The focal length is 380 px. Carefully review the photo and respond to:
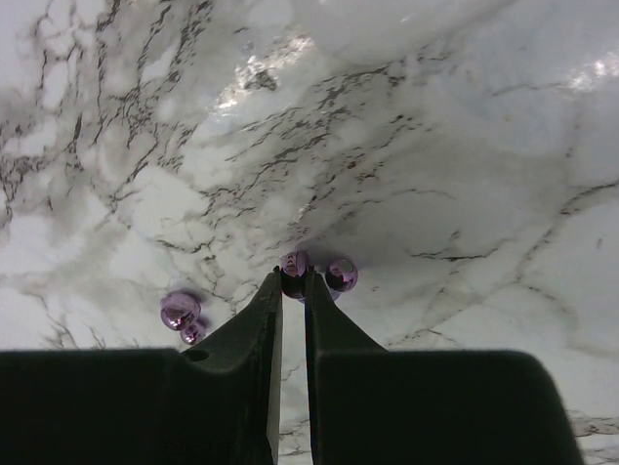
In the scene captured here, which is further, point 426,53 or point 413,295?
point 413,295

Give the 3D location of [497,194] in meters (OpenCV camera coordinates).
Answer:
(0.059, -0.012, 0.119)

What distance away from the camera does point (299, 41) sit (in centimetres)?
11.1

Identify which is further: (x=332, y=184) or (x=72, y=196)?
(x=72, y=196)

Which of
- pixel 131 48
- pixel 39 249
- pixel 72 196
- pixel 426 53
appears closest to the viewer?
pixel 426 53

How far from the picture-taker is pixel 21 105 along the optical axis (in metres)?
0.15

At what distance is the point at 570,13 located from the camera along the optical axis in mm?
90

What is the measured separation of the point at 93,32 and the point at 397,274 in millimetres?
136

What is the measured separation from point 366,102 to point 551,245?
0.07 metres

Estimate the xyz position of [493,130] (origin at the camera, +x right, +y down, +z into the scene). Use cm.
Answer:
(5.3, -2.9, 10.9)

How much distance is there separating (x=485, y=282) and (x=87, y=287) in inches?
8.00

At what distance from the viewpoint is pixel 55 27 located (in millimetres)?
132

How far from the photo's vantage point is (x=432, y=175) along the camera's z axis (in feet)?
0.40

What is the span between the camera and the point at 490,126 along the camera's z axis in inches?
4.27

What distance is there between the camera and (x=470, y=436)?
0.03m

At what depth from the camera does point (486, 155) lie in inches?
4.46

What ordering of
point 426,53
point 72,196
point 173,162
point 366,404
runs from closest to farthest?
point 366,404 < point 426,53 < point 173,162 < point 72,196

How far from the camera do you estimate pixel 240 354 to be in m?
0.08

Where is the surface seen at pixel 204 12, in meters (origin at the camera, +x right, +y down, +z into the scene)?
(-0.031, -0.066, 0.114)

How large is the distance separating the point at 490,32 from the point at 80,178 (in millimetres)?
166

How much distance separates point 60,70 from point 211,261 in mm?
93

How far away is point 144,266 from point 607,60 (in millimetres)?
191

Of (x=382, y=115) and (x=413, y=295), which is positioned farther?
(x=413, y=295)
